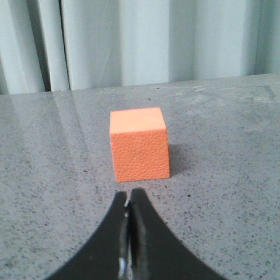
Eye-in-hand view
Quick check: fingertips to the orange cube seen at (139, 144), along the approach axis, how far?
The orange cube seen at (139, 144): 0.175 meters.
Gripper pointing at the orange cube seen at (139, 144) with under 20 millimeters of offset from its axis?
no
